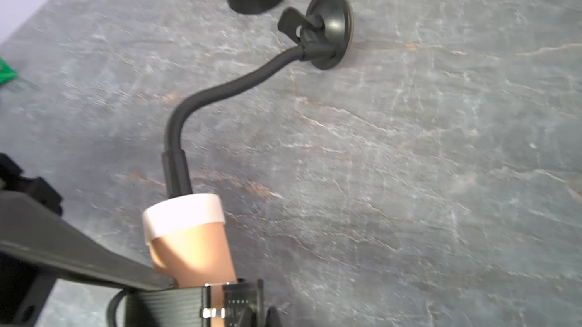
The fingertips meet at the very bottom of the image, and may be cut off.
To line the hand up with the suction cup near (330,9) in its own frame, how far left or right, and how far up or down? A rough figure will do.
right 3 inches, then up 4 inches
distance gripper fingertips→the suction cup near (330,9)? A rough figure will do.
~11 inches
